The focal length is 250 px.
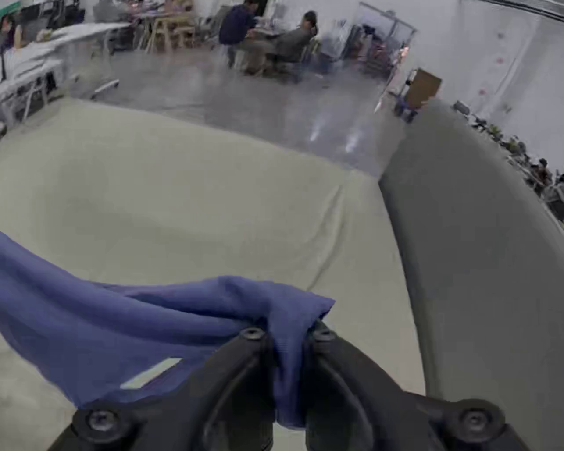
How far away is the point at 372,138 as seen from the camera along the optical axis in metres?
3.118

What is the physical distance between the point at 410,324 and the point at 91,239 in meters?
0.999

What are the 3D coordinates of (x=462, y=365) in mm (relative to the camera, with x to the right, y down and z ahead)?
(453, 366, 461)

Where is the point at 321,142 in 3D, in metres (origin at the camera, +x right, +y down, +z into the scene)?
(0.430, -0.902, 2.580)

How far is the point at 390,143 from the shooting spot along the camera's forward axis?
322.4 centimetres

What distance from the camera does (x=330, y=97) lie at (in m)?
3.871

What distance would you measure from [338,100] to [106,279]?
14.170ft

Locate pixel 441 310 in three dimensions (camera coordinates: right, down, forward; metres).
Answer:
(0.463, 0.254, 0.608)

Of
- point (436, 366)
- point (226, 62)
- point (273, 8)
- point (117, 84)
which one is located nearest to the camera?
point (436, 366)

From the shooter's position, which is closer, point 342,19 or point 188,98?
point 188,98

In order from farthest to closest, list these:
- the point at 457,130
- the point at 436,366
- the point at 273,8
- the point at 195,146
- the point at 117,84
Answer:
the point at 273,8 > the point at 117,84 > the point at 195,146 > the point at 457,130 > the point at 436,366

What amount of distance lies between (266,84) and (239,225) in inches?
133.57

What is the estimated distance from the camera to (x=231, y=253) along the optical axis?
0.702 metres

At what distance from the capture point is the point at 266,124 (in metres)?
2.512

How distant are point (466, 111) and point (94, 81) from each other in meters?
5.501

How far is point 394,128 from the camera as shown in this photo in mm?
3843

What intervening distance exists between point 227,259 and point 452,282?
0.648 m

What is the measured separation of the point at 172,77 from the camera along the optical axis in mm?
2770

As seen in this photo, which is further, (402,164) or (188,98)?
(188,98)

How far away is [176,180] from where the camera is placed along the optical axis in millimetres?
829

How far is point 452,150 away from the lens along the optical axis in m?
0.698

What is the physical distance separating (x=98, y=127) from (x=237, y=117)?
5.627 ft

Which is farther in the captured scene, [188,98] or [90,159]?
[188,98]
